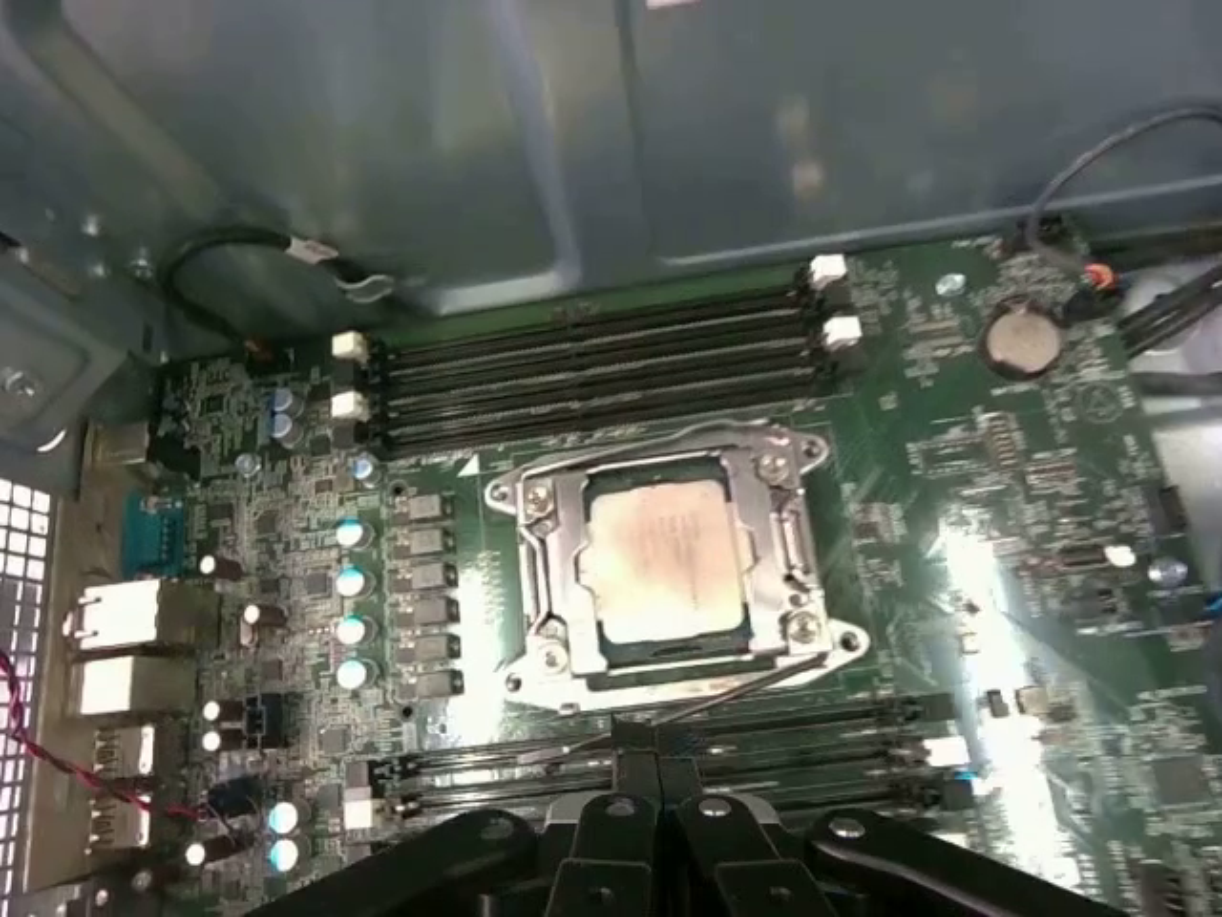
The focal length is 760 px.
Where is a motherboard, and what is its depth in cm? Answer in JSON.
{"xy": [482, 535], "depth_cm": 23.1}
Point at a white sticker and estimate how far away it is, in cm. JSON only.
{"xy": [302, 249], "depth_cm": 21.3}
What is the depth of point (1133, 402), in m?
0.220
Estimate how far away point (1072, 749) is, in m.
0.197
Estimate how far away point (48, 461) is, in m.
0.208
